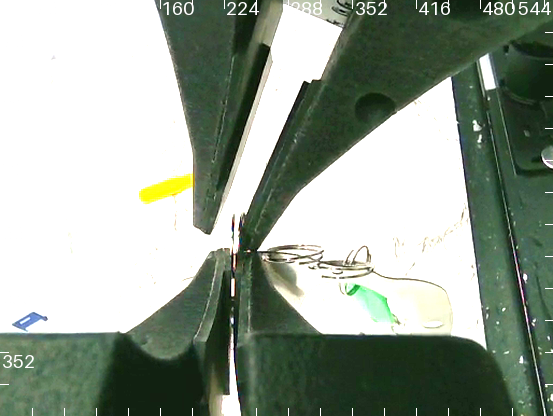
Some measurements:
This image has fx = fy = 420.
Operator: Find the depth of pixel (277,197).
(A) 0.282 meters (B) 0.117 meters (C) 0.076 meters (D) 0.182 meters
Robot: B
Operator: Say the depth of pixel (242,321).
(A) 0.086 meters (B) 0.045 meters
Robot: A
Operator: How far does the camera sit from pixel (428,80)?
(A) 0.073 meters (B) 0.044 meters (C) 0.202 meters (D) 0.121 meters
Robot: A
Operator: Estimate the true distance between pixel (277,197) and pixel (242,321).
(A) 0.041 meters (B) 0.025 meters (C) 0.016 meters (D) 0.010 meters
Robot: A
